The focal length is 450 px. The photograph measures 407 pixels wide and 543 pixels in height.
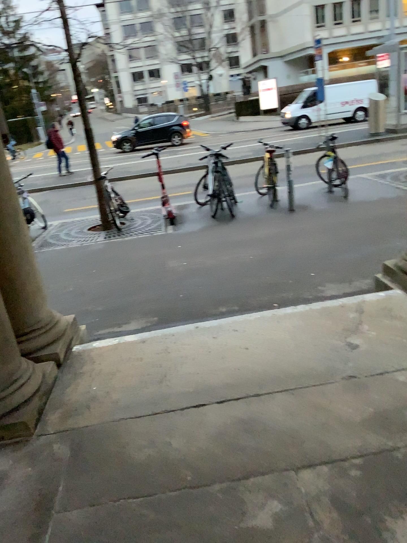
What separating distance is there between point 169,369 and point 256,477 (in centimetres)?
100

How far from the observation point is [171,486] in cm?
182

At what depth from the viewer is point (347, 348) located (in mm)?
2588

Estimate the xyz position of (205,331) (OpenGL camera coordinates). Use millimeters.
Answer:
(21, -445, -3062)

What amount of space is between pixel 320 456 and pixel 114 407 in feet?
3.57

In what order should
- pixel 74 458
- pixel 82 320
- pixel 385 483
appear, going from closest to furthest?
1. pixel 385 483
2. pixel 74 458
3. pixel 82 320

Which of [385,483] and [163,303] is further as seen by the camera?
[163,303]

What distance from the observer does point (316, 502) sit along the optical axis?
165 centimetres

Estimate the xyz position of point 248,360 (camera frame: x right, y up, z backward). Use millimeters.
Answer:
(266, -555, -2625)

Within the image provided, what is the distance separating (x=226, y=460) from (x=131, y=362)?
1.08 metres

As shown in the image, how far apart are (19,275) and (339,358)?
1.99 m

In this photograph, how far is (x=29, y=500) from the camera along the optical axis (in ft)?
6.08

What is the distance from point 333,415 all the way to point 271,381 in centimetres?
40

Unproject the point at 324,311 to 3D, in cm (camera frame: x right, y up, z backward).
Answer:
(83, -32, -307)

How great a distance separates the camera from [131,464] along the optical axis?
196cm

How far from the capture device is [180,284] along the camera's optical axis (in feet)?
14.9

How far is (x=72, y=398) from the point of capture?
251 cm

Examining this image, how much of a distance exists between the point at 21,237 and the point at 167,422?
1474 mm

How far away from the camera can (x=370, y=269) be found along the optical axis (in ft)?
13.9

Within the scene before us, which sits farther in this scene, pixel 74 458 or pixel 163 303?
pixel 163 303

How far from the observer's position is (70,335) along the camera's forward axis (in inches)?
124

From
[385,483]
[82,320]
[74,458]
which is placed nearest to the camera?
[385,483]
